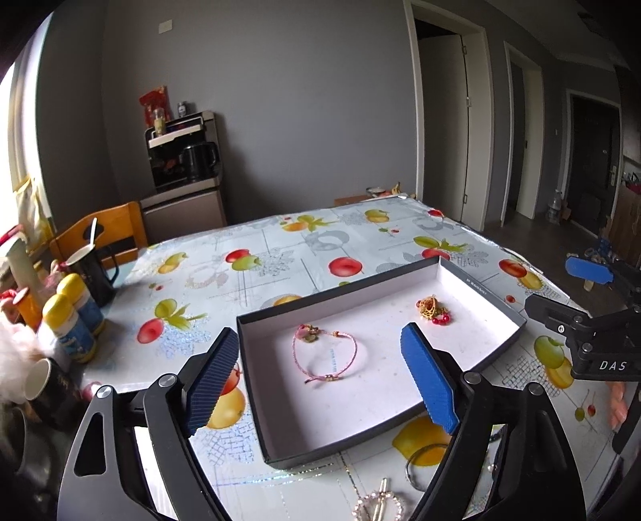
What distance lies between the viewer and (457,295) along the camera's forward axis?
1.022ft

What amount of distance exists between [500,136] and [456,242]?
2.146m

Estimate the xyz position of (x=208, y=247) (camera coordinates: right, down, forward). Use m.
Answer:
(-0.256, -0.041, 0.520)

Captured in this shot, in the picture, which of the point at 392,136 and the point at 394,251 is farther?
the point at 392,136

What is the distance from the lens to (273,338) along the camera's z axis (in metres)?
0.284

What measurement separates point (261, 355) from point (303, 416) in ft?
0.300

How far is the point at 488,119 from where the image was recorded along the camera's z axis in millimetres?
1521

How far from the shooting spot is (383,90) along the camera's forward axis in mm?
1238

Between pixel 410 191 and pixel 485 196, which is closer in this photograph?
pixel 410 191

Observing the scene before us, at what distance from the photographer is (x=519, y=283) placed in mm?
313

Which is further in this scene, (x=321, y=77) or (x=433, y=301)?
(x=321, y=77)

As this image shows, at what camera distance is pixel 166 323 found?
1.042 ft

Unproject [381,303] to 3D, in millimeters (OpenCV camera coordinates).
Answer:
(80, 51, 318)

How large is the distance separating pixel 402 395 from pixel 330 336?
0.109 m

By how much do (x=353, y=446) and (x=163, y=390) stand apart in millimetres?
176

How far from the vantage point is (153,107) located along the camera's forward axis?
0.898 meters

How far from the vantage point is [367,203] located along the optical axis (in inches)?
26.08

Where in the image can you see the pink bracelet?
[325, 355]
